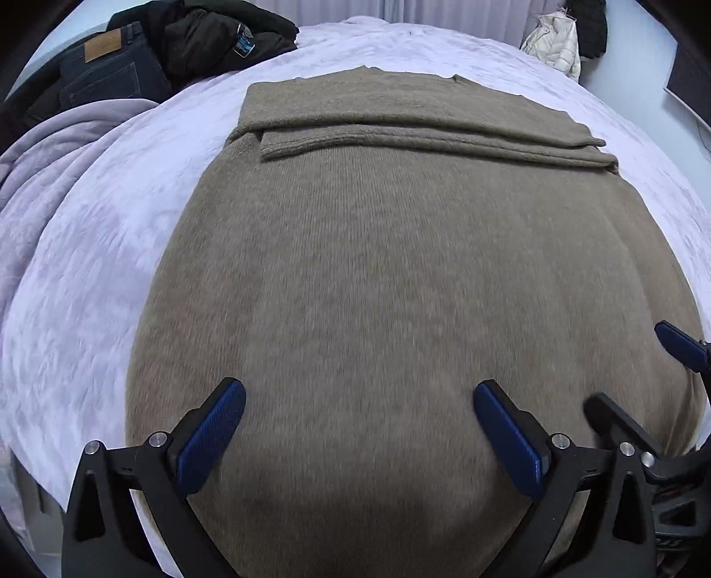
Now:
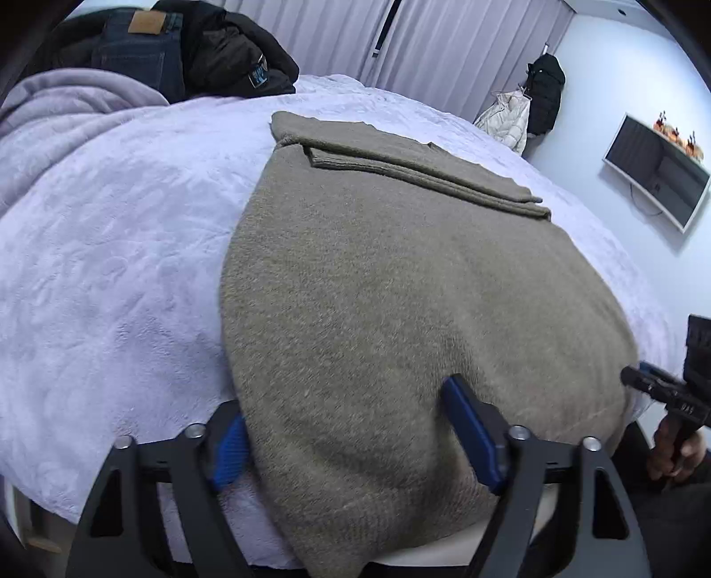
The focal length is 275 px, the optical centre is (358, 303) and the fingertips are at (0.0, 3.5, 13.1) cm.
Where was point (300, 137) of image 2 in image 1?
[249, 123]
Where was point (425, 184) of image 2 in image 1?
[426, 147]
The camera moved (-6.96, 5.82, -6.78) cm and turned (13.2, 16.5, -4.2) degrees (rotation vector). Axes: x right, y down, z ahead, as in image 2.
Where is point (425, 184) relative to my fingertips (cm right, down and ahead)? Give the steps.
Match in image 1: (426, 147)
Lens distortion: significant, but it mostly cancels in the depth
With the camera's turn undone = (426, 147) rotated by (-13.2, -16.5, 4.2) degrees = (350, 228)
Parallax in x = 350 - 425 = -75 px
Pixels from centre = 350 - 358 = -8 px
Depth = (focal length * move right - pixels from centre * move ahead) / parallax = (275 * (-6.96) - (-8) * (-6.78)) / (-75) = (-1914 - 54.24) / (-75) = -1968.24 / (-75) = 26.2 cm
Right of the camera ~ 7.0 cm
Down from the camera ~ -12.3 cm
Offset = (right, down, depth) - fingertips = (7.0, -12.3, 26.2) - (0.0, 3.5, 13.1) = (7.0, -15.8, 13.1) cm
Is that point where the fingertips would close? no
